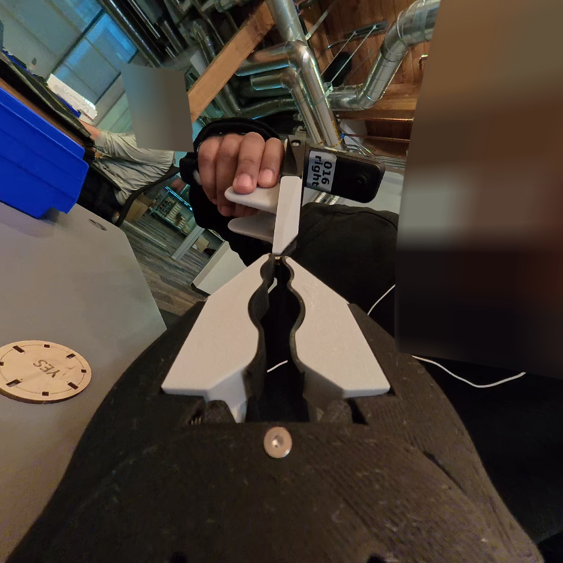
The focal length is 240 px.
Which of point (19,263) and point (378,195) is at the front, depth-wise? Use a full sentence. Of point (19,263) and point (378,195), the one in front from the camera's view is point (19,263).
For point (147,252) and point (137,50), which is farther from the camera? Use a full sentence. Of the pair point (147,252) and point (137,50), the one farther out is point (137,50).
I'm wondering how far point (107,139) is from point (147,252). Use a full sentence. The straight-line distance between point (147,252) and point (107,139) is 2.00m.
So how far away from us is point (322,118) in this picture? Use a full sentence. The camera sees point (322,118) at a depth of 2.58m.
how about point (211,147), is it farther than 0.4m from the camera no
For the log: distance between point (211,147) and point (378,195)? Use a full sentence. distance from point (211,147) to point (378,195) is roughly 3.23m
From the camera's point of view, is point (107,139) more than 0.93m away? yes
